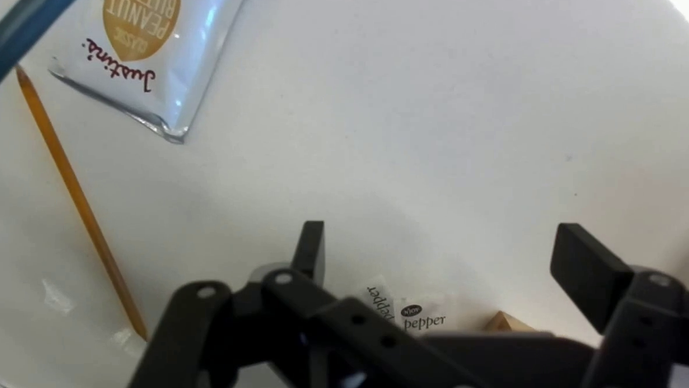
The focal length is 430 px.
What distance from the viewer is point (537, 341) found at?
93 mm

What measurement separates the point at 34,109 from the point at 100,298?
0.114 metres

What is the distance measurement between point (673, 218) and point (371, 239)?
0.168m

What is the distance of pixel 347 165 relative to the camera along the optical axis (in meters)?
0.231

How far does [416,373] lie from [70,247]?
24.9 cm

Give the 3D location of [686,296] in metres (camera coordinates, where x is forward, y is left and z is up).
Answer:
(0.110, -0.090, -0.027)

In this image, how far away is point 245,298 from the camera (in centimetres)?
11.5

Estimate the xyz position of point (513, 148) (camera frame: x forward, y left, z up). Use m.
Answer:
(0.224, -0.090, 0.024)

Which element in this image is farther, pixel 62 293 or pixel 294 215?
pixel 62 293

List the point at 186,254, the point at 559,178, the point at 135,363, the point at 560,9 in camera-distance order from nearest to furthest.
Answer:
the point at 560,9 → the point at 559,178 → the point at 186,254 → the point at 135,363

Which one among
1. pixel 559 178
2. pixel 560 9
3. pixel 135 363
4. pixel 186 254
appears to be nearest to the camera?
pixel 560 9

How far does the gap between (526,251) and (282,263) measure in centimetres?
14.1

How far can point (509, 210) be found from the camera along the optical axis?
9.24 inches

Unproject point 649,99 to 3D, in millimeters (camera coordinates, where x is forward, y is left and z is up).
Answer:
(214, -156, 48)

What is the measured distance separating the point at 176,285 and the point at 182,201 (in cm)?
5.3

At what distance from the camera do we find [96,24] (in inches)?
8.24

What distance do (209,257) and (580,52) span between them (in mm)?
227

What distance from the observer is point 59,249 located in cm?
25.4

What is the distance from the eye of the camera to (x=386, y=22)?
208 millimetres

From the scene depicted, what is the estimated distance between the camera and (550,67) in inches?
8.33

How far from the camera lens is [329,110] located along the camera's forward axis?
8.75 inches

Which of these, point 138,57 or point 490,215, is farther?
point 490,215
